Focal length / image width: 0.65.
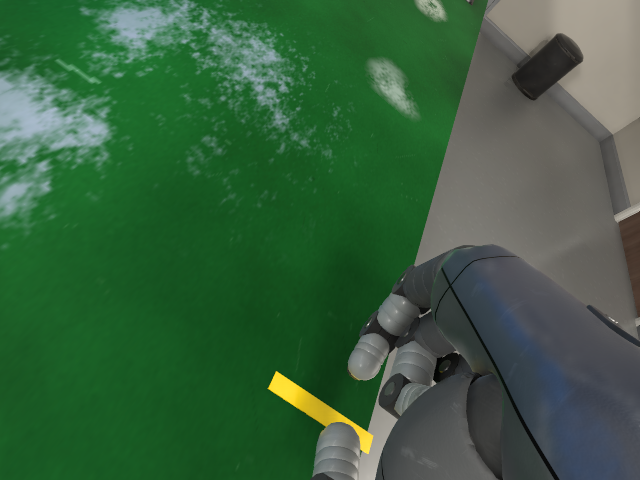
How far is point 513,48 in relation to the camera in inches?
123.18

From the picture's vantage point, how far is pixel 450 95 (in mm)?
433

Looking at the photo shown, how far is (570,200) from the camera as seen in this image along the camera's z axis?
2464 millimetres

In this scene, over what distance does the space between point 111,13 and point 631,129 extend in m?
3.841

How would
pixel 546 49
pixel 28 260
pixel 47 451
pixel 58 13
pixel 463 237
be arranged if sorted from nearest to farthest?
pixel 47 451 → pixel 28 260 → pixel 58 13 → pixel 463 237 → pixel 546 49

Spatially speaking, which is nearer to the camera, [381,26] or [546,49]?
[381,26]

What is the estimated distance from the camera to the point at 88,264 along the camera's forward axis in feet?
0.556

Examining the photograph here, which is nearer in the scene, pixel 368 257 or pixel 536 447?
pixel 536 447

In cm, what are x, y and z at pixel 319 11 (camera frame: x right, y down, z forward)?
(0.0, -20.2, 37.4)

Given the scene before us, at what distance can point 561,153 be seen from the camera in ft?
9.100

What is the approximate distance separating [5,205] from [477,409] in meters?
0.179

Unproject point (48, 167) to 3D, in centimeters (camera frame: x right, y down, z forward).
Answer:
(-11.5, -3.1, 18.0)

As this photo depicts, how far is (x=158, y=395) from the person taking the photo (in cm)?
16.0

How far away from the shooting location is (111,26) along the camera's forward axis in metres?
0.238

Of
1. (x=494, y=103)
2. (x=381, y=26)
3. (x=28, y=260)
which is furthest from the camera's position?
(x=494, y=103)

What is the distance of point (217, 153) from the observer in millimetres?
233

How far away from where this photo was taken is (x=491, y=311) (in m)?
0.102

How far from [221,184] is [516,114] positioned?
9.488 ft

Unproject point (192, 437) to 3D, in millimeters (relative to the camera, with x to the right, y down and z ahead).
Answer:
(-48, 74, 159)

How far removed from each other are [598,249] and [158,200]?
2.671 m

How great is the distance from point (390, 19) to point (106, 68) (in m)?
0.326

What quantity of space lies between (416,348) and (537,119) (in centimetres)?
315.6
